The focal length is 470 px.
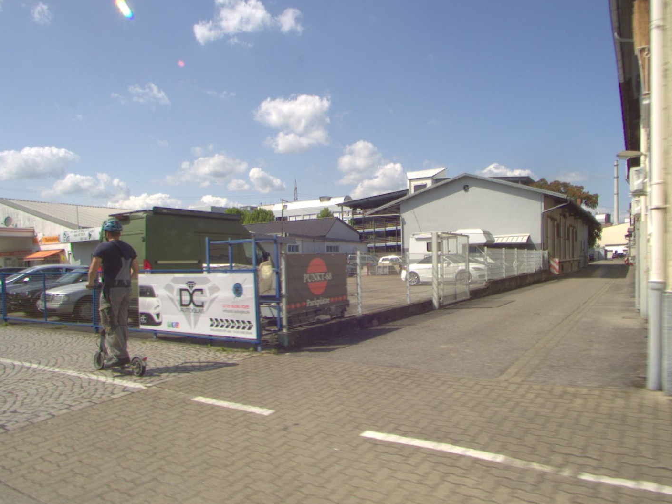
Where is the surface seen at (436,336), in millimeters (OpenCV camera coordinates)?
(1906, 1531, 8757)

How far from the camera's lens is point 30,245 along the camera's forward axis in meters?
45.3

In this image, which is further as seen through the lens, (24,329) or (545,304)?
(545,304)

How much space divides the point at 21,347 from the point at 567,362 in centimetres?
906

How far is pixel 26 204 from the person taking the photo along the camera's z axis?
47058 mm

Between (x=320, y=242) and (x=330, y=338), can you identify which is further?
(x=320, y=242)

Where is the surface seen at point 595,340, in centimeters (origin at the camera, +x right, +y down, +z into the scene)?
(440, 145, 783)

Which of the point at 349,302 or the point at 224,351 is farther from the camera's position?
the point at 349,302

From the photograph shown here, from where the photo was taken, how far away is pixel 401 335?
29.2 feet

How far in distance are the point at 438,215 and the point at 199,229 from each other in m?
26.9

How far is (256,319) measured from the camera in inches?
291

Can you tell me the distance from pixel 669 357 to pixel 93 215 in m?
52.3

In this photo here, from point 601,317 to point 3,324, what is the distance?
1473 cm

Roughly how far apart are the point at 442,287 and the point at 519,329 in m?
4.43

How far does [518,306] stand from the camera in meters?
14.0

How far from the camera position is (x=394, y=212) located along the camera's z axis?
40.5 metres

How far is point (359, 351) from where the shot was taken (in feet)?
23.8

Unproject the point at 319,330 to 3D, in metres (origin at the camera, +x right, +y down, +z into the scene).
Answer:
(-0.29, 1.38, 8.43)

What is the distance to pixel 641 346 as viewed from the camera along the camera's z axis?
7.12m

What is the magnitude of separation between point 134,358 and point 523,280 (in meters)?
21.5

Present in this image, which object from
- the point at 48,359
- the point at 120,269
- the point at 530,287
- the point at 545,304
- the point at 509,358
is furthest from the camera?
the point at 530,287

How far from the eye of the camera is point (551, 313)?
11.8 meters

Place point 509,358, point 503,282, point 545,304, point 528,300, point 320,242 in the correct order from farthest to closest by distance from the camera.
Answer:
point 320,242, point 503,282, point 528,300, point 545,304, point 509,358
